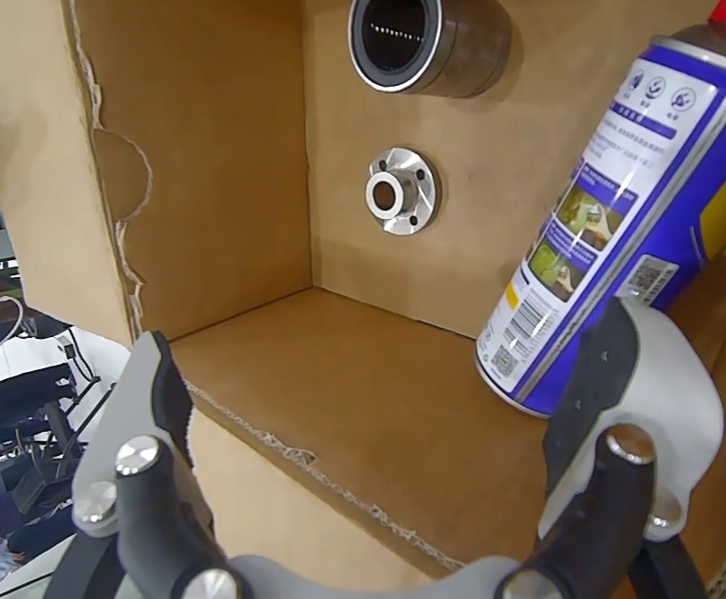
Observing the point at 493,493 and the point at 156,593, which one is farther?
the point at 493,493

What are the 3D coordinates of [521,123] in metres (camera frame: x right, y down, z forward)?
(0.082, -0.093, 0.221)

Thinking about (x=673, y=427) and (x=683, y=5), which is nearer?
(x=673, y=427)

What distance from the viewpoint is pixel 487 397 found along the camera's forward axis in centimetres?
23.2

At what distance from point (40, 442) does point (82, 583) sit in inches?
138.11

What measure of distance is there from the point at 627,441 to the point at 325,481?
138mm

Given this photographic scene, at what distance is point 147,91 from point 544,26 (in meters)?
0.204

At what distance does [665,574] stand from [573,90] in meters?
0.205

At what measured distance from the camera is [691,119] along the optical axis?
12.7 cm

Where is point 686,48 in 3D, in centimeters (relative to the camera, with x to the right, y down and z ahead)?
(10.2, -8.0, 12.4)

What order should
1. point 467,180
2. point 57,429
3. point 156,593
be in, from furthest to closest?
point 57,429 > point 467,180 > point 156,593

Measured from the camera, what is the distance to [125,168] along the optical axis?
0.751ft

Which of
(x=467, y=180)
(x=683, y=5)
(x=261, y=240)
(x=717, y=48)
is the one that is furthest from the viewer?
(x=261, y=240)

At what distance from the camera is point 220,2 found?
245 millimetres

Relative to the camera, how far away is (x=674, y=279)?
0.152 m

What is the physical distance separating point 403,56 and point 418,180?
0.249 feet

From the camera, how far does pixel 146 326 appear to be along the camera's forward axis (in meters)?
0.258

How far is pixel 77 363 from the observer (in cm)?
310.7

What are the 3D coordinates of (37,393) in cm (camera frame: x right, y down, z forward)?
(-218.2, 62.9, 287.1)

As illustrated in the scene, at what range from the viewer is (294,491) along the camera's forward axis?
0.184 m

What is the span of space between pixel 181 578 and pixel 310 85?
30.3 cm

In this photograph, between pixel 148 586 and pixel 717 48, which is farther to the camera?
pixel 717 48

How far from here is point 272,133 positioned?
29.1cm
